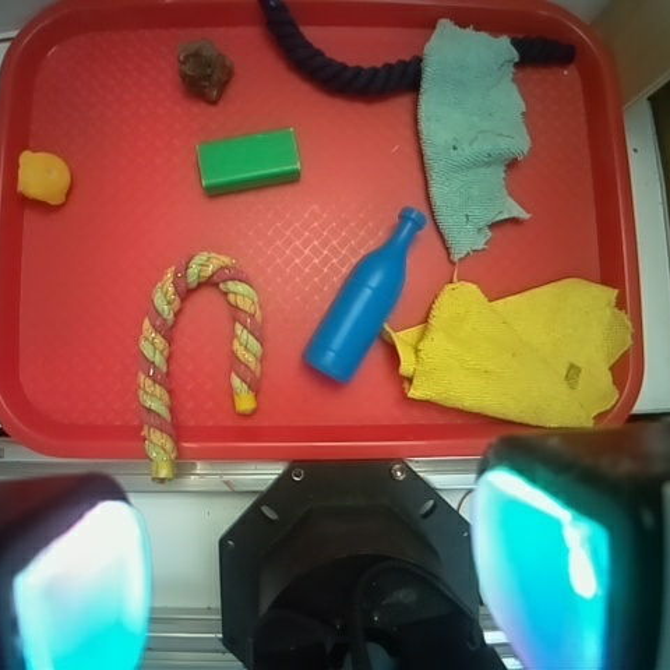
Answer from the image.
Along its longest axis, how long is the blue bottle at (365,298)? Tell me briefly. End to end, the blue bottle at (365,298) spans about 0.109 m.
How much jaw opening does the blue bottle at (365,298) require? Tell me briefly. To grasp the blue bottle at (365,298), the gripper must open about 0.031 m.
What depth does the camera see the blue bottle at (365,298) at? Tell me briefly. Relative to the camera, the blue bottle at (365,298) sits at a depth of 0.256 m.
